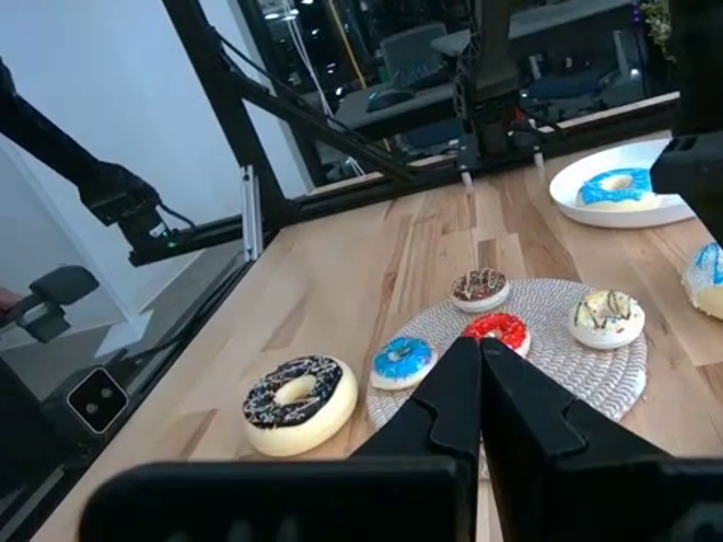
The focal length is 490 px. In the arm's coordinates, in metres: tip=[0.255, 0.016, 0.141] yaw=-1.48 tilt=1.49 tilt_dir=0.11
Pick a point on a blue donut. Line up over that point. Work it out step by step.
Blue donut: pixel (405, 354)
Spot straight below the gripper: below the image
Offset right in the image: about -0.071 m
Offset up in the image: about 0.196 m
Image right, in the arm's axes = (cos(yaw), sin(yaw)) = (cos(-1.48), sin(-1.48)) = (0.091, -0.996)
Image up, in the arm's axes = (-sin(yaw), cos(yaw)) = (0.996, 0.091)
Move = offset right * image right + offset up * image up = -0.071 * (0.091, -0.996) + 0.196 * (0.996, 0.091) = (0.189, 0.089) m
Goal = tip + move = (0.255, 0.016) + (0.189, 0.089) = (0.444, 0.105) m
Distance to move = sqrt(0.189^2 + 0.089^2) = 0.209 m
Lined up before moving (within 0.02 m)? 0.209 >= 0.02, so no
